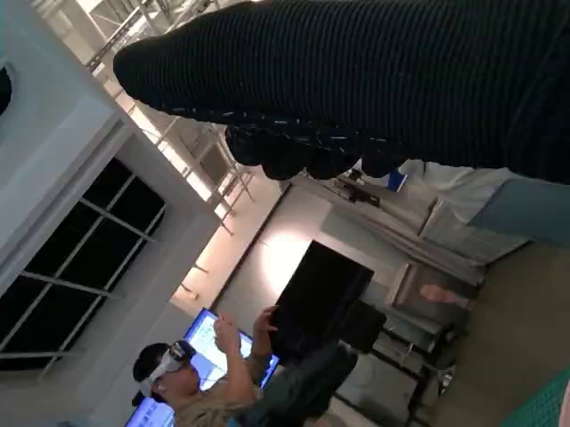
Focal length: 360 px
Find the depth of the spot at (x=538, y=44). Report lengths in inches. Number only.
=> 2.0
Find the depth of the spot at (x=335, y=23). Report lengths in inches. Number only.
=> 2.5
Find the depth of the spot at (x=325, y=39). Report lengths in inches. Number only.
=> 2.5
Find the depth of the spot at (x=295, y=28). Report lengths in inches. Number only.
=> 2.6
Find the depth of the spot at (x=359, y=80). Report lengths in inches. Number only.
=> 2.5
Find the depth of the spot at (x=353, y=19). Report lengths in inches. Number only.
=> 2.5
